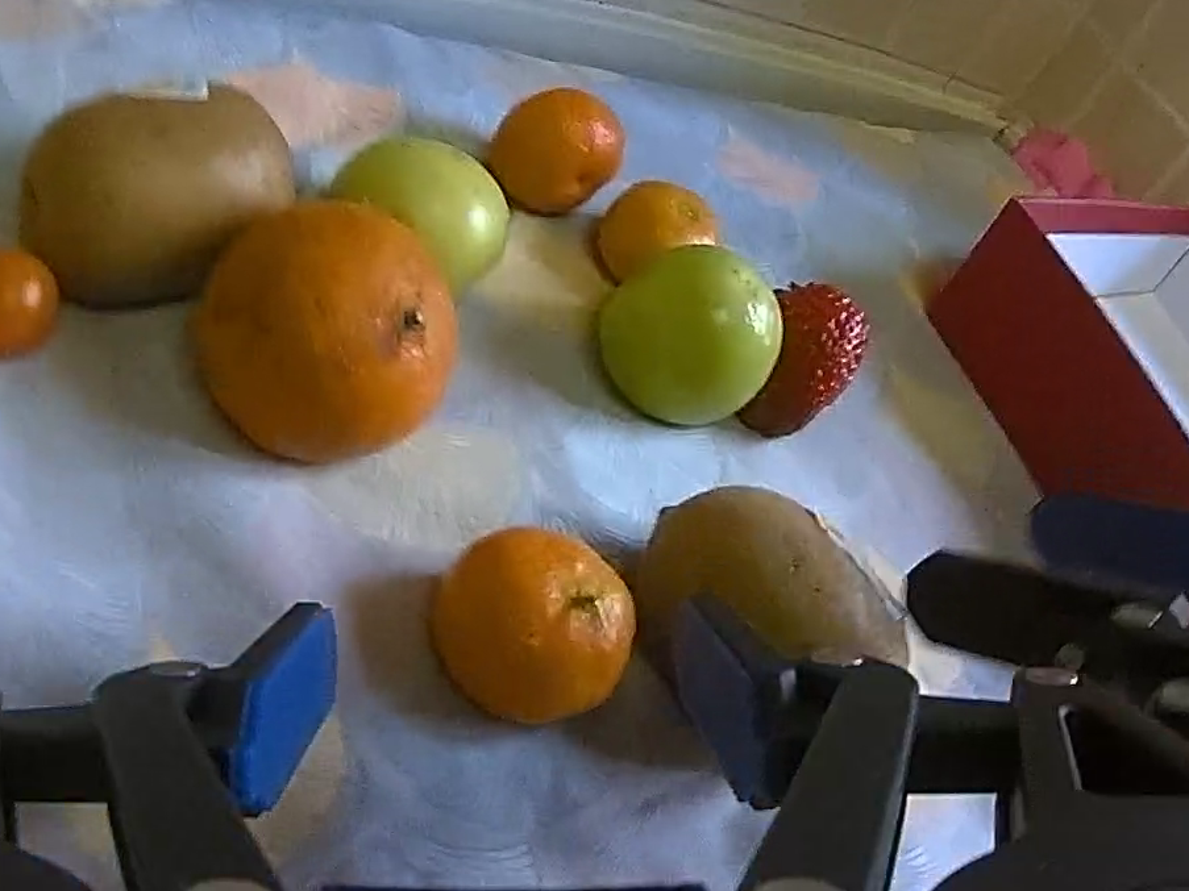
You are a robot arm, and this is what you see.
Operator: Is the small orange at (x=535, y=623) too wide to be grasped by fingers that can open only to 6 centimeters?
(A) Yes
(B) No
Robot: B
Operator: Would a robot that picked up the strawberry at (x=810, y=359) and carried it to the small orange at (x=535, y=623) need to move it farther from the camera or closer to the camera?
(A) farther
(B) closer
Robot: B
Operator: What horizontal direction, left or right, takes the small orange at (x=535, y=623) to the strawberry at (x=810, y=359) in this picture?
(A) right
(B) left
Robot: A
Operator: If the robot picked up the small orange at (x=535, y=623), which way would it have to carry it in the image to reach the strawberry at (x=810, y=359), down or up?
(A) down
(B) up
Robot: B
